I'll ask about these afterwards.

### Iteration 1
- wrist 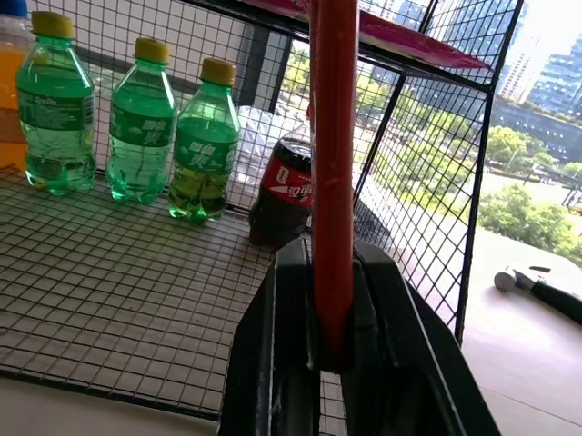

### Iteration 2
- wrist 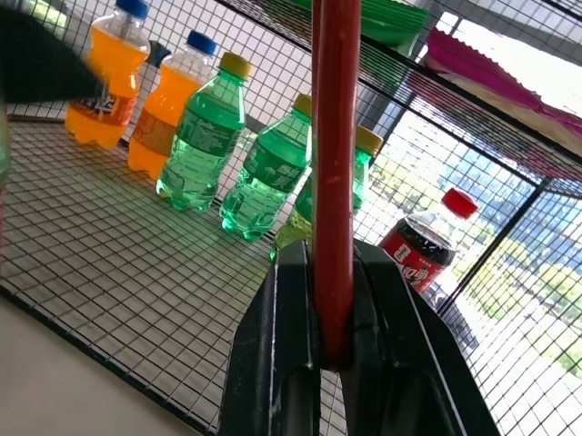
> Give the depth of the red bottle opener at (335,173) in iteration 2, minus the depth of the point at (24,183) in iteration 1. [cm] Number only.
-27.1
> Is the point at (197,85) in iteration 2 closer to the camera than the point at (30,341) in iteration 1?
No
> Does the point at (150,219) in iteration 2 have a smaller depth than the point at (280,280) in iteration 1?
No
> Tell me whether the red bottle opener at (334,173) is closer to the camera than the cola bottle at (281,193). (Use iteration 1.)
Yes
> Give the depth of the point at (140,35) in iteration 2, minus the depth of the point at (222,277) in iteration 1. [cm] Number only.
6.4
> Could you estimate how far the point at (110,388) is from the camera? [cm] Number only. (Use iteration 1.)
19.2
